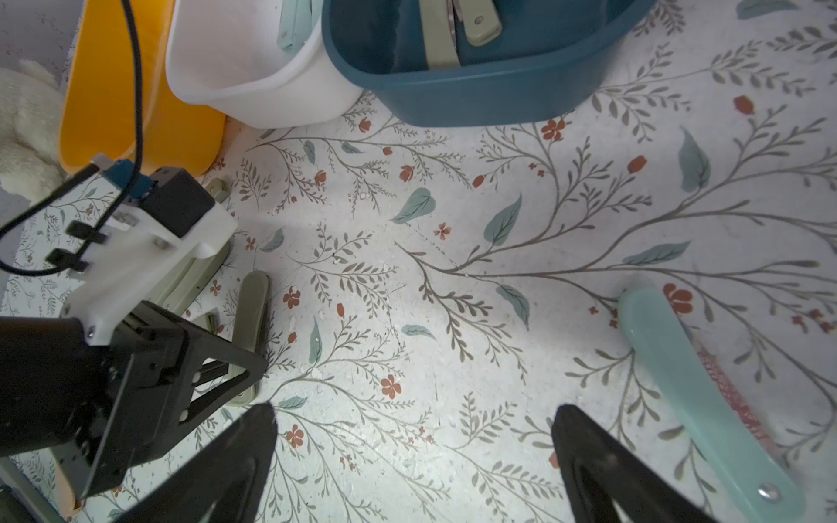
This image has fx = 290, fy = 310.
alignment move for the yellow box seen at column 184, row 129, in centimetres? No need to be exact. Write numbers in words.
Left: twenty centimetres, up: seven centimetres.
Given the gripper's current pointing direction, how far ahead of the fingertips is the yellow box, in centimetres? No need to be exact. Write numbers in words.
Twenty-one centimetres.
